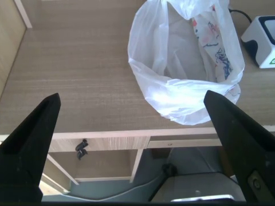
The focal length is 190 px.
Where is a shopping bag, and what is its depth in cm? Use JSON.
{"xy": [182, 63], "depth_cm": 42.9}
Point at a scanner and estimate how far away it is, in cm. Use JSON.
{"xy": [272, 31], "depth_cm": 40.8}
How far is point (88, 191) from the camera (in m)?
0.948
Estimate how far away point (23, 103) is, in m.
0.384
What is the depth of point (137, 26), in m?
0.442
